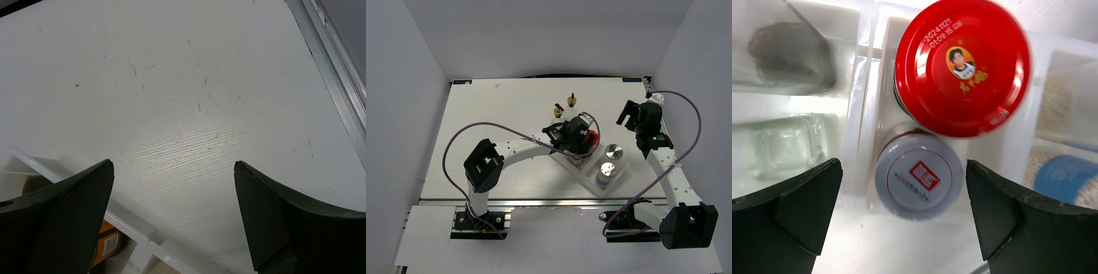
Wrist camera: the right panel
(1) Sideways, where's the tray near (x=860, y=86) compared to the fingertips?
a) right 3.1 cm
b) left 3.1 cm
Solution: b
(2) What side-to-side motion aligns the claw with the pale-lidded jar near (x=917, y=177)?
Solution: right 1.0 cm
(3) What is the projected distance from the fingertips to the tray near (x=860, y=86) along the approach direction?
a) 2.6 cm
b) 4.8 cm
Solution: b
